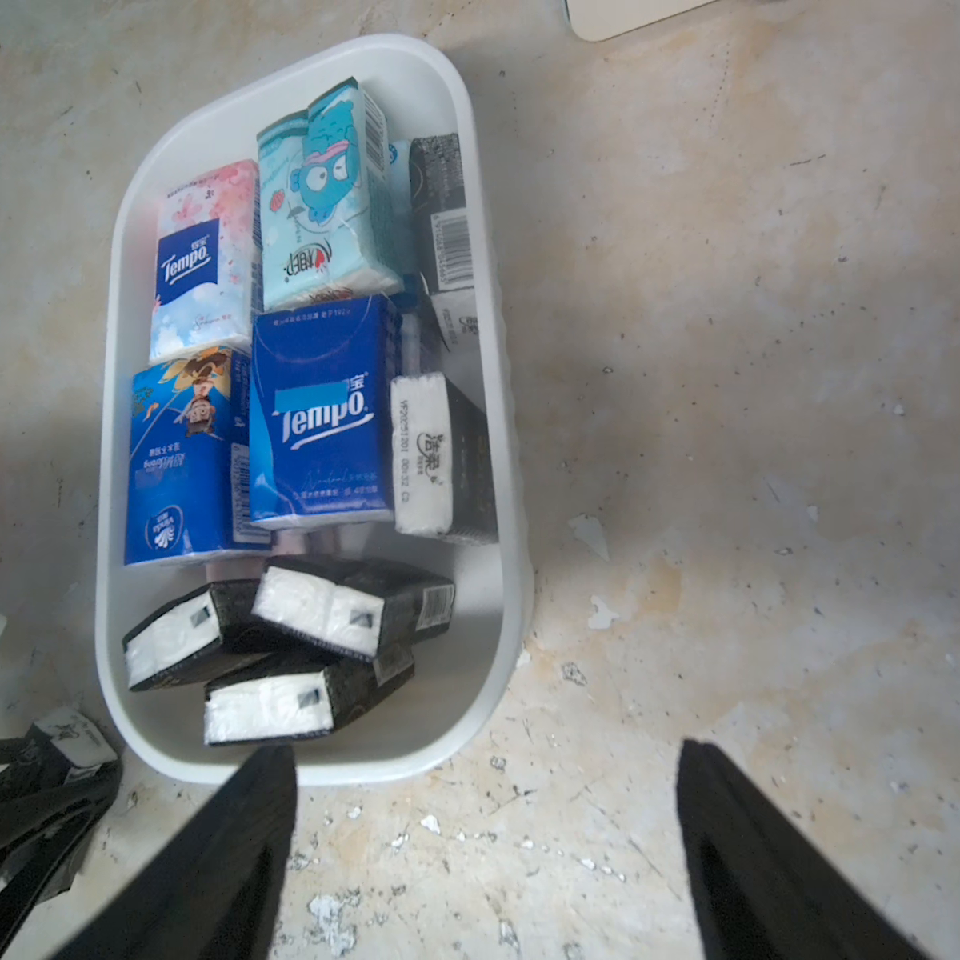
> need to line the fingers up with the blue packet at (x=186, y=494), which way, left or right?
left
> Would a 20cm advance of the TCP along its approach vector fall short of the blue packet at (x=186, y=494)?
No.
